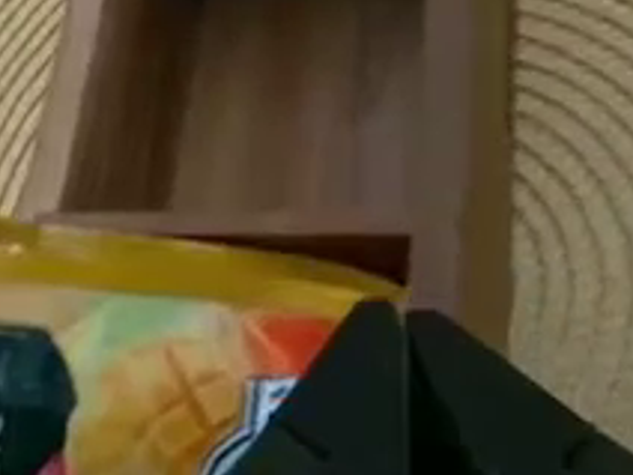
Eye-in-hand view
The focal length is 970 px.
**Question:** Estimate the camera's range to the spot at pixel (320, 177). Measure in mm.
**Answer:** 195 millimeters.

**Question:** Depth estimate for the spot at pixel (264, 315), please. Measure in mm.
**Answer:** 138 millimeters.

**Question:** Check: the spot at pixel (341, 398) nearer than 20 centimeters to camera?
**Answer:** Yep.

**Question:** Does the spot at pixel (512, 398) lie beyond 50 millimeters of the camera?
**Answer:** Yep.

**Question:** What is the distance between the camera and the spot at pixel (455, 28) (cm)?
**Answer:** 16.3 centimeters.

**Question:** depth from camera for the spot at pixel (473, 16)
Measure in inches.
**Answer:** 6.5 inches.

